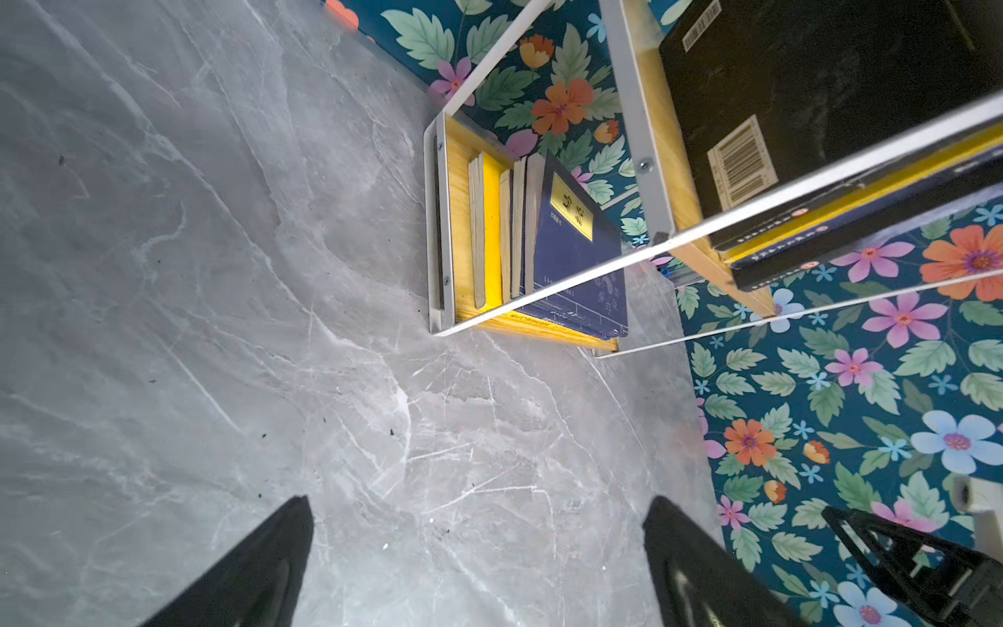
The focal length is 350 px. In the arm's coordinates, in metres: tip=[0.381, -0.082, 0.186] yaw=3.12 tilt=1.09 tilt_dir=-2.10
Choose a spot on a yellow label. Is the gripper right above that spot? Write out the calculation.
Yellow label: pixel (566, 201)
Going straight down, the gripper lands at: (281, 504)
Error right in the picture ~ 0.177 m
Error up in the picture ~ 0.248 m
Picture right, in the arm's axes = (cos(yaw), sin(yaw)) = (cos(3.12), sin(3.12)) = (-1.000, 0.022)
Picture up, in the arm's axes = (-sin(yaw), cos(yaw)) = (-0.022, -1.000)
Move = error right * picture right + error up * picture up = 0.177 * (-1.000, 0.022) + 0.248 * (-0.022, -1.000) = (-0.182, -0.244) m
Goal = tip + move = (0.381, -0.082) + (-0.182, -0.244) = (0.199, -0.326) m
Distance to move = sqrt((-0.182)**2 + (-0.244)**2) = 0.304 m
Lined up (within 0.02 m)? 0.304 >= 0.02, so no
